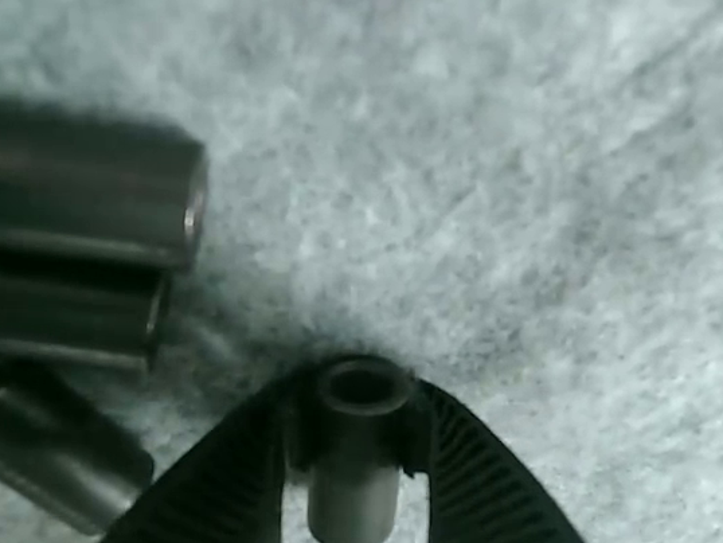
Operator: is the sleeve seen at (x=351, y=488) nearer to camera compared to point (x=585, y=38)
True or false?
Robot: false
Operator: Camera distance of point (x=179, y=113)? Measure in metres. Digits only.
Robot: 0.081
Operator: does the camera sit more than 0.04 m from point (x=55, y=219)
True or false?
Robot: true
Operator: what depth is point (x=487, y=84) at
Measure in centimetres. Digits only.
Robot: 8.1
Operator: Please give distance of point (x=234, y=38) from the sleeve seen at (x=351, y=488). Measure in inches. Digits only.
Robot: 3.0
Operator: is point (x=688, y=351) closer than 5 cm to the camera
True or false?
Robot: false
